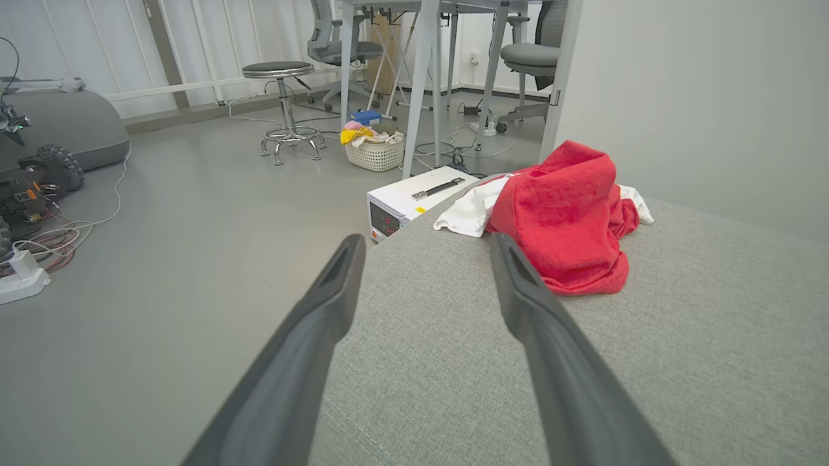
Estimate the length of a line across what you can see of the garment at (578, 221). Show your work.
Physical span ~ 14.0 cm
Opposite edges: (524, 170), (628, 269)
Apparent span = sqrt((628 - 524)**2 + (269 - 170)**2) = 144 px
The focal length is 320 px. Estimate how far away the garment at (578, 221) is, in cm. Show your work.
Depth = focal length * physical span / apparent span = 320 * 14.0 / 144 = 31.1 cm
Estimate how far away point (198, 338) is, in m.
0.734
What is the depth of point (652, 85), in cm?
59.6
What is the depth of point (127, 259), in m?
1.011
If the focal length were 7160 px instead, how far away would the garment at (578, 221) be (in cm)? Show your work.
Depth = focal length * physical span / apparent span = 7160 * 14.0 / 144 = 696.1 cm
